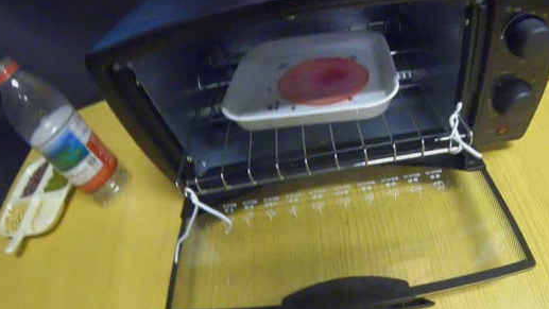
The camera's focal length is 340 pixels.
(1) What depth would a depth sensor at the camera report for the spot at pixel (502,144), in inches?
Solution: 11 inches
(2) which one closer to camera, the spot at pixel (315,259) or the spot at pixel (259,212)?
Solution: The spot at pixel (315,259)
(3) If I'm looking through this camera, how far away is the spot at pixel (405,294), in inches?
Solution: 8 inches
(4) what depth is the spot at pixel (147,137) at
(in inches)
Solution: 10 inches
(5) Which of the two, the spot at pixel (169,205) or the spot at pixel (158,23), is further from the camera?
Solution: The spot at pixel (169,205)
(6) Any idea how far the spot at pixel (502,144) is from the spot at pixel (147,137), in inches?
Solution: 13 inches
